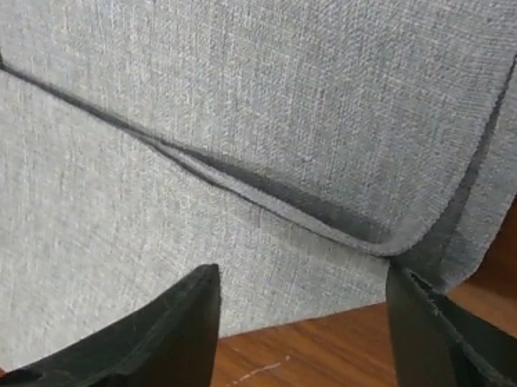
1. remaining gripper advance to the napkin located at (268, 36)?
Around 1.8 in to go.
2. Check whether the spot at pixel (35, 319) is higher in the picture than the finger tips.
No.
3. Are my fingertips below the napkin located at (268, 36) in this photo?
Yes.
